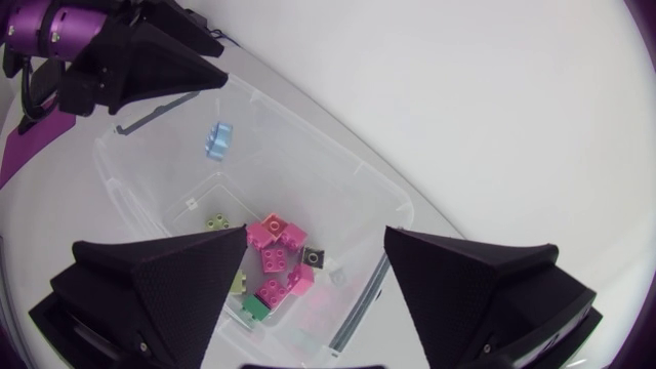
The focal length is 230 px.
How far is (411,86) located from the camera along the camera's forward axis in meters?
0.401

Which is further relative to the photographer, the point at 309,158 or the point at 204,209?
the point at 204,209

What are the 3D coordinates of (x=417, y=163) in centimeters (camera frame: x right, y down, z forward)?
(21.2, -2.0, 47.0)

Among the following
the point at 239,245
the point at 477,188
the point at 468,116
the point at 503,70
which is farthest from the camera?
the point at 477,188

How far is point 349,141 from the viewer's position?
20.30 inches

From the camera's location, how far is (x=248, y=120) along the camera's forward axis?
272mm

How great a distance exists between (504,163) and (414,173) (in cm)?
20.5

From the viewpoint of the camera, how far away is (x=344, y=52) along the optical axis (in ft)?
1.510

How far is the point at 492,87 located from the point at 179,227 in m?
0.544

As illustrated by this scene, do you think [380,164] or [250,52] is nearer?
[380,164]

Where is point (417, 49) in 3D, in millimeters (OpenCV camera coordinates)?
(180, -224, 355)

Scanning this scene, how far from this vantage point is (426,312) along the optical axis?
0.065 m

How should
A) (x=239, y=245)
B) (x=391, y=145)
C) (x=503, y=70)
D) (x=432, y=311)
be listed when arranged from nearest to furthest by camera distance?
(x=432, y=311), (x=239, y=245), (x=503, y=70), (x=391, y=145)

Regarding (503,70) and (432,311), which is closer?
(432,311)

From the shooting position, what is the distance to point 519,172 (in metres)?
0.313

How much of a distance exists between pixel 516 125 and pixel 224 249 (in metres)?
0.441

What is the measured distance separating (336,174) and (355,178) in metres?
0.022

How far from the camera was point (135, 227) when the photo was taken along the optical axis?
0.871 feet

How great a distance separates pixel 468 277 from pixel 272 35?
27.25 inches

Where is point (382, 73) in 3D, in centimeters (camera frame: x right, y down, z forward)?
(12.9, -20.0, 42.8)

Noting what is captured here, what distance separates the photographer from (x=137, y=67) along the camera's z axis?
0.294 feet

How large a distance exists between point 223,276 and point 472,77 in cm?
42.9

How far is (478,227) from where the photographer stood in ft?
1.378
